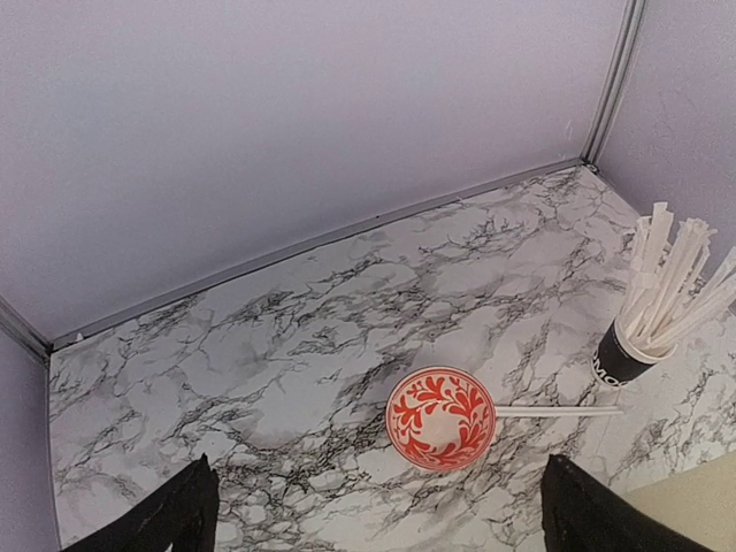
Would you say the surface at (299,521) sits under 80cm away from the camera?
Yes
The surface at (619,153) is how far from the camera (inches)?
28.5in
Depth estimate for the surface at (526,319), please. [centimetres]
51.4cm
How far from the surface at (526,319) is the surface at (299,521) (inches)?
15.4in
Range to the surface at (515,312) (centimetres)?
52.3cm
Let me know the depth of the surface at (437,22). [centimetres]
44.2cm
